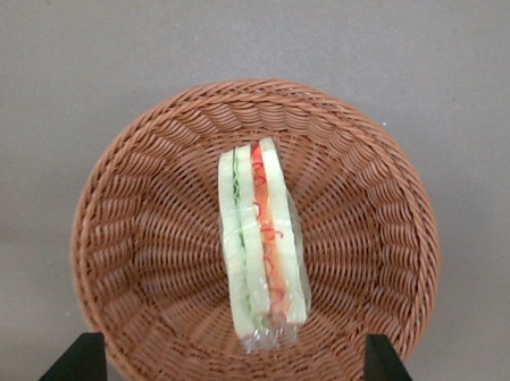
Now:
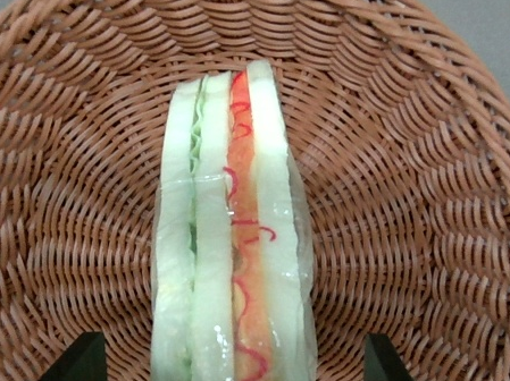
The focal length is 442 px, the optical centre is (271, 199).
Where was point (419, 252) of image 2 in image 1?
[372, 237]
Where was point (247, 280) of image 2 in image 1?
[271, 258]
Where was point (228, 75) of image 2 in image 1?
[249, 146]
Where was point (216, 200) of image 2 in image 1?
[251, 219]
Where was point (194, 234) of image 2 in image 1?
[242, 238]
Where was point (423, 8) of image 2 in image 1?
[353, 109]
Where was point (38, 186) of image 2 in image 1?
[138, 217]
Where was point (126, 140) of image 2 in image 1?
[190, 186]
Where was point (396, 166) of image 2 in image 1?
[353, 187]
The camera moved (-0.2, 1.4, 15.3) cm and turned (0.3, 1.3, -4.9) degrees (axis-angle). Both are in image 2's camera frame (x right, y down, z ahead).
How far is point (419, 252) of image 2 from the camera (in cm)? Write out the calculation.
Match in image 1: (372, 237)
Lens distortion: small
Without the rotation = (372, 237) rotated by (-0.3, -1.3, 4.9) degrees = (358, 247)
Parallax in x = 358 − 419 = -61 px
Pixels from centre = 358 − 271 = 87 px
Depth = (focal length × move right − pixels from centre × move ahead) / parallax = (442 × (-0.2) − 87 × 15.3) / (-61) = (-88.4 − 1331.1) / (-61) = -1419.5 / (-61) = 23.3 cm
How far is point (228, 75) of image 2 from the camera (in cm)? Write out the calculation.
Match in image 1: (249, 146)
Lens distortion: small
Without the rotation = (249, 146) rotated by (-0.3, -1.3, 4.9) degrees = (243, 146)
Parallax in y = 146 − 75 = 71 px
Pixels from centre = 146 − 199 = -53 px
Depth = (focal length × move down − pixels from centre × move ahead) / parallax = (442 × 1.4 − (-53) × 15.3) / 71 = (618.8 − (-810.9)) / 71 = 1429.7 / 71 = 20.1 cm
